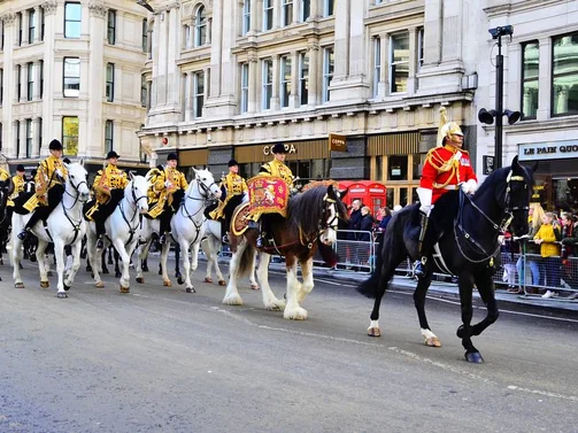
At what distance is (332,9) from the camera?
33711 millimetres

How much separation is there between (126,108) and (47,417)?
5168 centimetres

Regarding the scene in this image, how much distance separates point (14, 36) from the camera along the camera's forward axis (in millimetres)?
56621

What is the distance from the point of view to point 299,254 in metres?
11.8

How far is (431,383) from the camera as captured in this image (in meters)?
7.39

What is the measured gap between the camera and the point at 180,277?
58.1 ft

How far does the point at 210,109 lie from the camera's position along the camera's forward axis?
3899 cm

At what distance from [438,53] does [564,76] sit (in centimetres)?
504

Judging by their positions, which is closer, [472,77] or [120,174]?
[120,174]

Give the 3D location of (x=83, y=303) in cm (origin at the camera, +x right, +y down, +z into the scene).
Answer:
(-345, 147, 1292)

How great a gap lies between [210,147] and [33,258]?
17.7m

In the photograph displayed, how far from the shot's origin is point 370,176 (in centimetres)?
3130

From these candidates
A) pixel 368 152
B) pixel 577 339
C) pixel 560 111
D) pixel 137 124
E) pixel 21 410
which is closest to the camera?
pixel 21 410

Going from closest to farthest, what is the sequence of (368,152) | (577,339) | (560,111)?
(577,339) < (560,111) < (368,152)

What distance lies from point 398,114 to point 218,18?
13.1 meters

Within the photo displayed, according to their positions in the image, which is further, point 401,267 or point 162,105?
point 162,105

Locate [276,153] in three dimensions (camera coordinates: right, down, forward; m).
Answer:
(-0.22, -1.08, 13.16)

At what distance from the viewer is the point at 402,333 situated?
420 inches

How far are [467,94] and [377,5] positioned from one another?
6531 mm

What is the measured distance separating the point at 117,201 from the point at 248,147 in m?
21.7

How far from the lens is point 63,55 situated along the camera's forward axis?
175 feet

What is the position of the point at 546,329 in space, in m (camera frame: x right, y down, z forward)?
(3.95, 1.73, 11.90)

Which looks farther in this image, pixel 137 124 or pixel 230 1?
pixel 137 124
